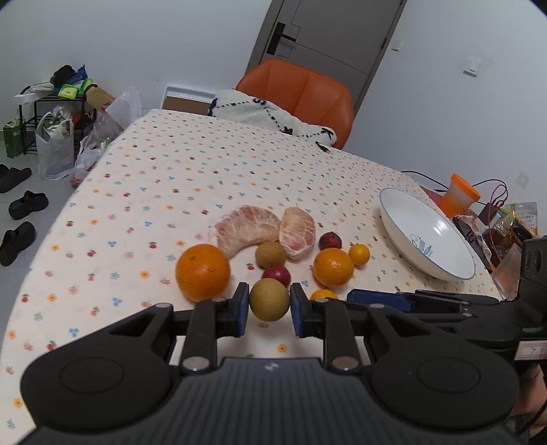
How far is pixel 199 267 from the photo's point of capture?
0.546 ft

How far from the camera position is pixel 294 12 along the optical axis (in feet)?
3.894

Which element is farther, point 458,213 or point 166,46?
point 166,46

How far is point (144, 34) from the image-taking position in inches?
43.65

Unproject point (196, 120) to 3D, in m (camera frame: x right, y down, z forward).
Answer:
(-0.148, -0.213, 0.457)

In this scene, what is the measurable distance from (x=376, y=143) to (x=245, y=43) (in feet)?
3.547

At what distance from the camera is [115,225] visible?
20.4 centimetres

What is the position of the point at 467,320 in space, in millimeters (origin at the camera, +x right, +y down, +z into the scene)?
(116, 55, 110)

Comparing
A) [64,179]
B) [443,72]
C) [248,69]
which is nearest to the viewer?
[443,72]

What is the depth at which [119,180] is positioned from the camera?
0.826 feet

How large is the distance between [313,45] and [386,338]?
1824 mm

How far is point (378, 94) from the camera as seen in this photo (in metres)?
1.511

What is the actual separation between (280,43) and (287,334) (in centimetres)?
172.4

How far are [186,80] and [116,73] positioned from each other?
51.6cm

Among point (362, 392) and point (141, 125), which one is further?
point (141, 125)

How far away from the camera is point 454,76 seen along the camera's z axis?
2.919ft

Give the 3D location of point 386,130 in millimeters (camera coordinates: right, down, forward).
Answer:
(738, -629, 1433)

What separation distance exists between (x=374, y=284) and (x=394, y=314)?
0.190 metres

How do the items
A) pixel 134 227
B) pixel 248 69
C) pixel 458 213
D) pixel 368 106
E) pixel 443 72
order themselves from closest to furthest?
pixel 134 227
pixel 458 213
pixel 443 72
pixel 248 69
pixel 368 106

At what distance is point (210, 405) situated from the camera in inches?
1.73

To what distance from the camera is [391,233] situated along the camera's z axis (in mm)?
324

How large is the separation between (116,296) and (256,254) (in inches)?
4.86
